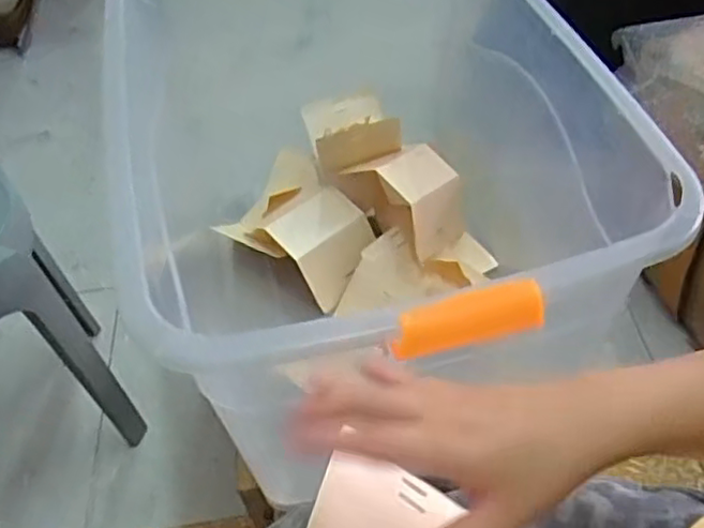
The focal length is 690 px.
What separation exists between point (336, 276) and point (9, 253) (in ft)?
1.300

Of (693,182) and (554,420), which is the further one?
(693,182)

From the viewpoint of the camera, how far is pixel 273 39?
1.214 meters

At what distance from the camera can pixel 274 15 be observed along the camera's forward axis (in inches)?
45.53

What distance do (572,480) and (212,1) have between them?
1025 mm

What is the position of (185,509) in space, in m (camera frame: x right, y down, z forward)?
(-0.231, 0.345, 1.032)

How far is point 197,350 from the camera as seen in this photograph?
1.635 feet

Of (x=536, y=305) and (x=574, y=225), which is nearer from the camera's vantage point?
(x=536, y=305)

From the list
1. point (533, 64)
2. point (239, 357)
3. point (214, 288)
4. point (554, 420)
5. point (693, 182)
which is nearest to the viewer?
point (554, 420)

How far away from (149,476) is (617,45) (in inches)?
39.34

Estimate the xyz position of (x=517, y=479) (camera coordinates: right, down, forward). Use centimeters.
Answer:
(7.8, 10.0, 32.6)

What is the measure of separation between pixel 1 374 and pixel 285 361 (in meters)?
0.883

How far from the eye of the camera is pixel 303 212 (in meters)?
0.952

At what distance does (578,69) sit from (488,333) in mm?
366

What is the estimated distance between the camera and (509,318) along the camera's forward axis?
0.515m

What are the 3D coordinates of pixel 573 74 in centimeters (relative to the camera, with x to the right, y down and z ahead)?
(24.7, -21.1, 73.1)

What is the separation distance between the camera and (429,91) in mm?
1309

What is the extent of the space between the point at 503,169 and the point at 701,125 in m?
0.294

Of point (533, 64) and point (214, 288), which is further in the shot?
point (214, 288)

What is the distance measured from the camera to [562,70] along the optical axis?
751 mm

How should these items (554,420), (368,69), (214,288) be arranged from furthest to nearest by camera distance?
(368,69) → (214,288) → (554,420)

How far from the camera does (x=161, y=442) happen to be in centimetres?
103.5

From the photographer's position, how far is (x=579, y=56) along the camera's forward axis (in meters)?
0.707
